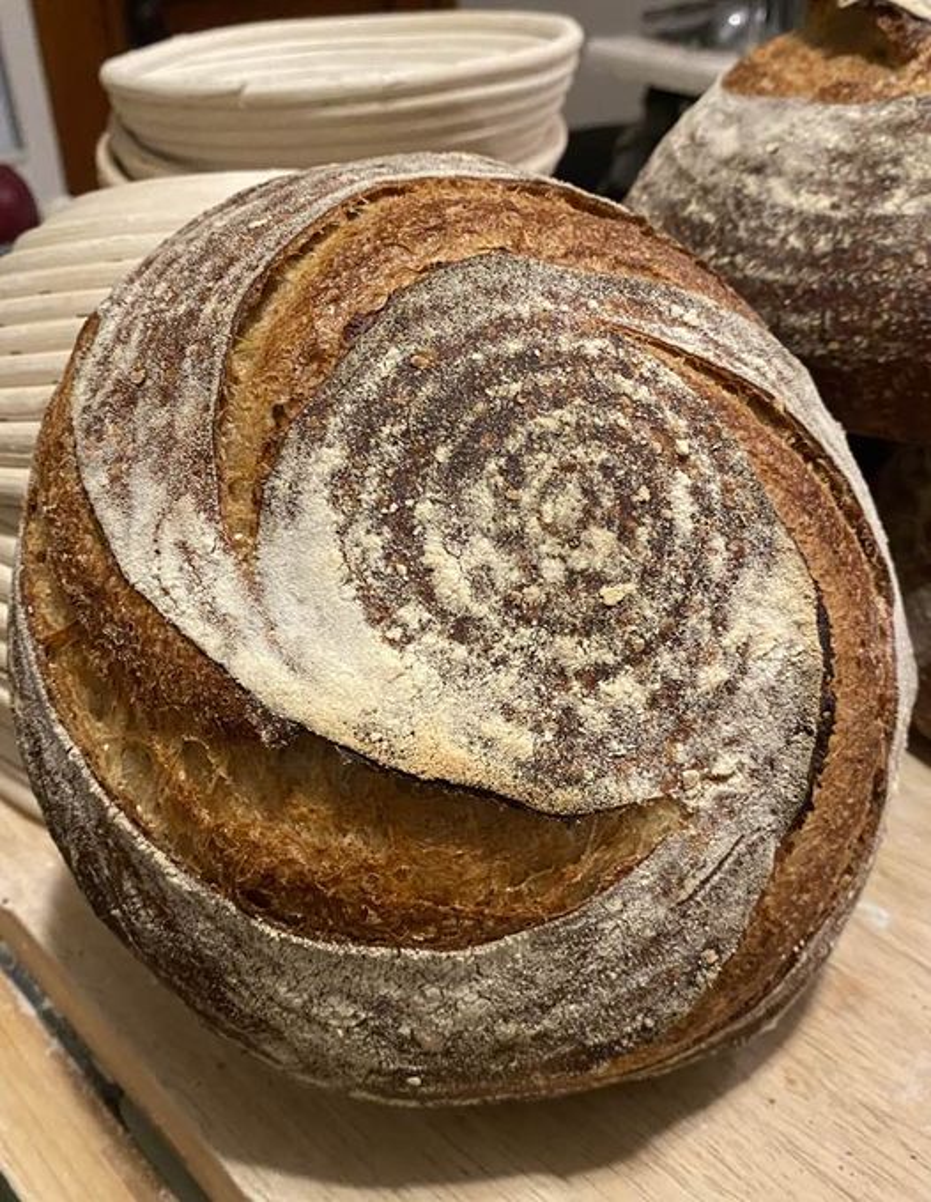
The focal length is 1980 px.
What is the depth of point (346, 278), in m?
0.574
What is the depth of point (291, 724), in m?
0.532
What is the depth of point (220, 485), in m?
0.553
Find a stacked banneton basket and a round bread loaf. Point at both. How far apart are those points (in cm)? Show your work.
Stacked banneton basket: at (342, 94), depth: about 73.4 cm
Round bread loaf: at (452, 638), depth: about 53.5 cm
Offset in the image plane: about 20.2 cm
Depth offset = 73.4 - 53.5 = 19.9 cm
Straight-line distance = sqrt(offset in the image plane^2 + depth offset^2) = sqrt(20.2^2 + 19.9^2) = 28.4 cm
